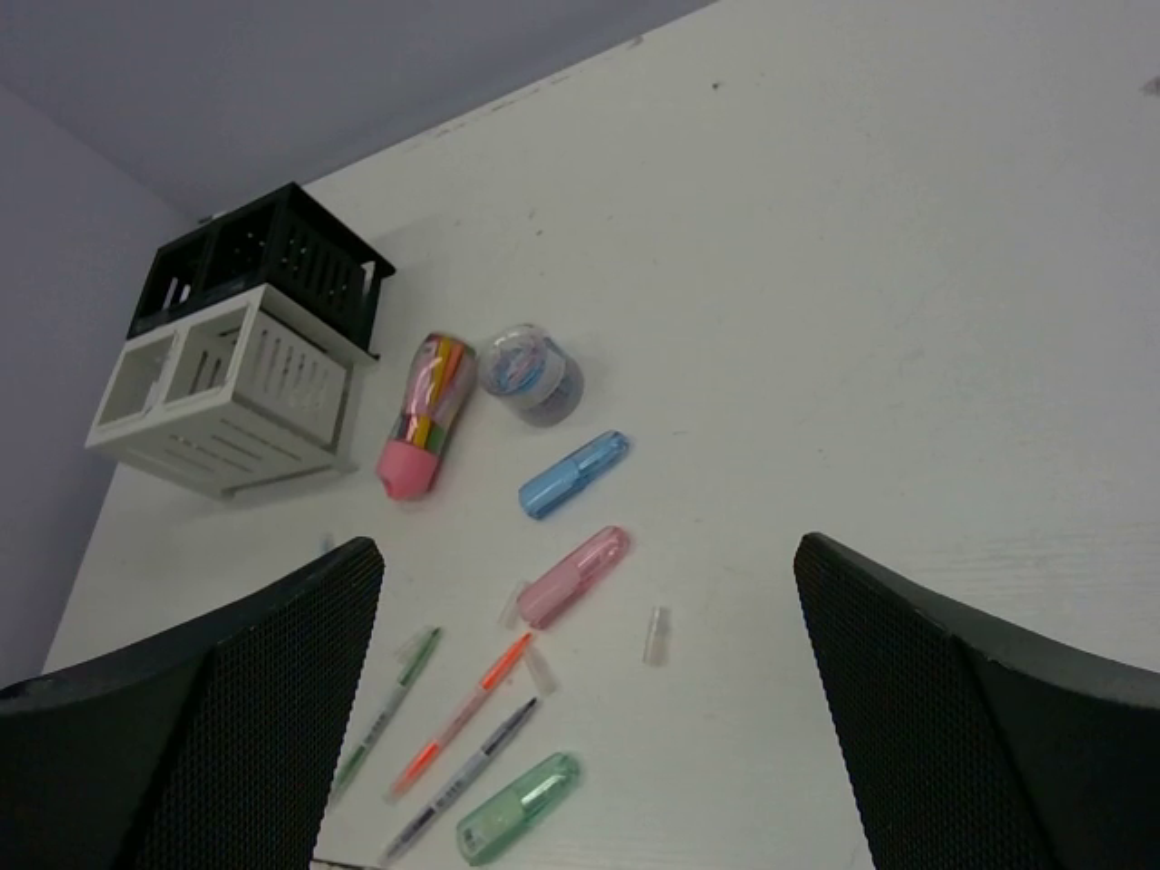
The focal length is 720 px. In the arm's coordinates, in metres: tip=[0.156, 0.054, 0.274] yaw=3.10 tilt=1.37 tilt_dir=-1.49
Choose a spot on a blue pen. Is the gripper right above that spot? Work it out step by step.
Blue pen: pixel (582, 466)
Where the gripper would land: (854, 687)
Offset right in the image ≈ -0.152 m
Offset up in the image ≈ 0.150 m
Image right, in the arm's axes = (cos(yaw), sin(yaw)) = (cos(3.10), sin(3.10)) = (-0.999, 0.042)
Image up, in the arm's axes = (-sin(yaw), cos(yaw)) = (-0.042, -0.999)
Move = offset right × image right + offset up × image up = -0.152 × (-0.999, 0.042) + 0.150 × (-0.042, -0.999) = (0.146, -0.156) m
New position = tip + move = (0.156, 0.054) + (0.146, -0.156) = (0.302, -0.102) m
Distance to move = √(0.146² + (-0.156)²) = 0.214 m
Lined up (within 0.02 m)? 0.214 ≥ 0.02, so no
